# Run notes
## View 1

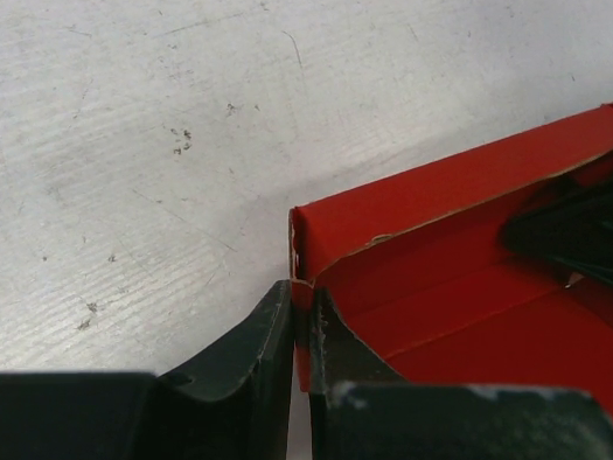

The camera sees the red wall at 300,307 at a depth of 11.8 cm.
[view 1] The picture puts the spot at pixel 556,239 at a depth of 17.3 cm.
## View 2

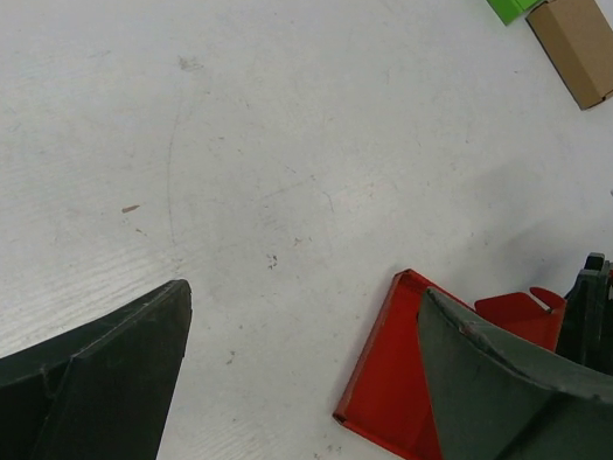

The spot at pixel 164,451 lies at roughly 30.2 cm from the camera.
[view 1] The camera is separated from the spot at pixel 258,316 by 11.1 cm.
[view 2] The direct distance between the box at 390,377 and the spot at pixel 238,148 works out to 22.2 cm.
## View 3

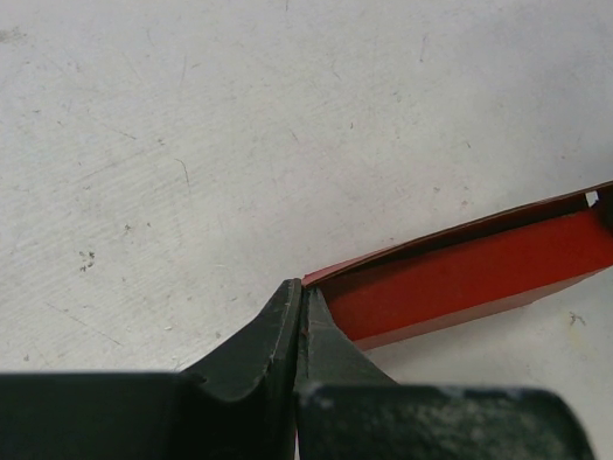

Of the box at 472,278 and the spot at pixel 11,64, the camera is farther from the spot at pixel 11,64.
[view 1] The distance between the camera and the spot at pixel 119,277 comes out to 17.5 cm.
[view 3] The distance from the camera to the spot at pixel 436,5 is 31.2 cm.
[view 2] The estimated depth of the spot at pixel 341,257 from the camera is 37.9 cm.
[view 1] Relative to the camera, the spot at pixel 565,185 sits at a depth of 17.0 cm.
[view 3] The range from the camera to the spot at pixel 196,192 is 26.0 cm.
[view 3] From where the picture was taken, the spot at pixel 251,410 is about 5.0 cm away.
